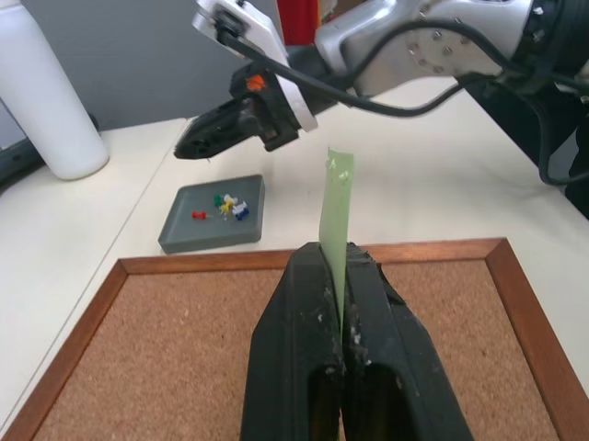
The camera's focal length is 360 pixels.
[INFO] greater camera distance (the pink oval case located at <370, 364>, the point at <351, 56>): Pink oval case not visible.
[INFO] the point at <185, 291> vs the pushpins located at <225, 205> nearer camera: The point at <185, 291>.
